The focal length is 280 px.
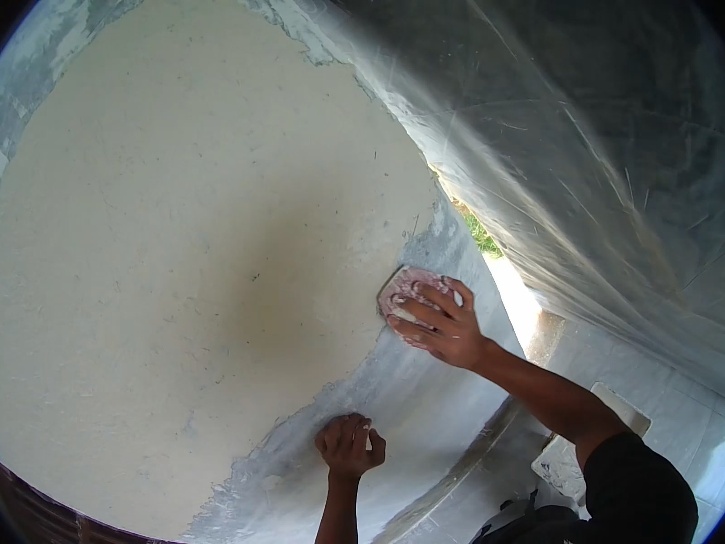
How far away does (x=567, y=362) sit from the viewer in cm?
107.9

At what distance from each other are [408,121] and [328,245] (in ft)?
0.955

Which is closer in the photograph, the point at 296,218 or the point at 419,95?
the point at 296,218

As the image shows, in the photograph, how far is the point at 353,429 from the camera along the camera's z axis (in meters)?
0.365

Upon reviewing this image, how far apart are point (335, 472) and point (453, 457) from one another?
0.623m

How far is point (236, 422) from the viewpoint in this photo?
0.294 meters

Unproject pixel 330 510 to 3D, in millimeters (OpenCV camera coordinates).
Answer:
(-56, 404, 342)

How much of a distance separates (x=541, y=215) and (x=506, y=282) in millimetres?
1279

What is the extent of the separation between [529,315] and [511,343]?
898mm

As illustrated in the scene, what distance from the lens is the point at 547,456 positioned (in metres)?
0.599

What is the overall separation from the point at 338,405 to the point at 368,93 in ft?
1.361

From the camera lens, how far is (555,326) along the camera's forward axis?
1198mm

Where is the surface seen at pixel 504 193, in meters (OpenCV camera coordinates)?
(0.280, -0.157, 0.484)

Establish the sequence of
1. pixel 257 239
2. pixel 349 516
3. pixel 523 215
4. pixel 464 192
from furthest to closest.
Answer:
pixel 464 192
pixel 523 215
pixel 349 516
pixel 257 239

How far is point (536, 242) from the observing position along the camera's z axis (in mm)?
597

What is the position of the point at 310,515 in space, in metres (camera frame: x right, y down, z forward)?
(-0.121, 0.550, 0.441)

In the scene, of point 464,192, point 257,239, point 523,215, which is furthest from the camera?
point 464,192

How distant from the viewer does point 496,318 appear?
0.563m

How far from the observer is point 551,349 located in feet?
3.814

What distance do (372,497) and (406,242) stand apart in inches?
26.69

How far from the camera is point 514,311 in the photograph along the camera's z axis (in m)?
1.469

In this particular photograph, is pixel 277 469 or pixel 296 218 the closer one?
pixel 296 218

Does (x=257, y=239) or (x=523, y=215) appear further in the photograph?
(x=523, y=215)
